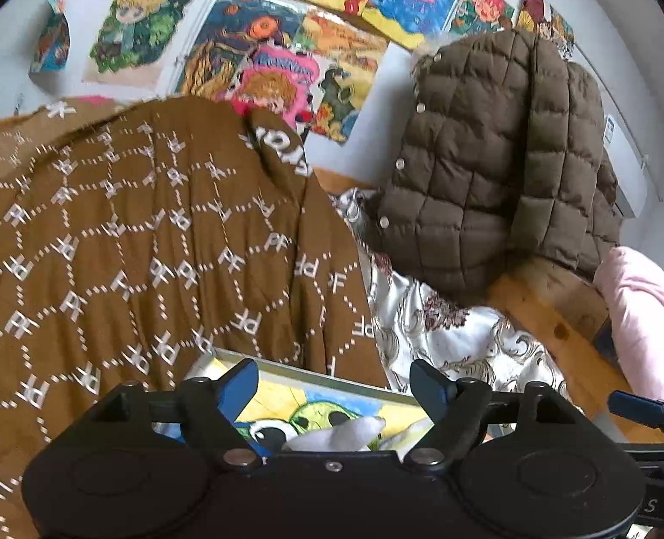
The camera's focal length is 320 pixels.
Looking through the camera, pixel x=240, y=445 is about six centimetres away.
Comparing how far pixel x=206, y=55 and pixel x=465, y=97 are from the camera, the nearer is pixel x=465, y=97.
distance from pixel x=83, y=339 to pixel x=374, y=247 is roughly fifty-nine centimetres
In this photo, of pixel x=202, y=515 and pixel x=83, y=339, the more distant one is pixel x=83, y=339.
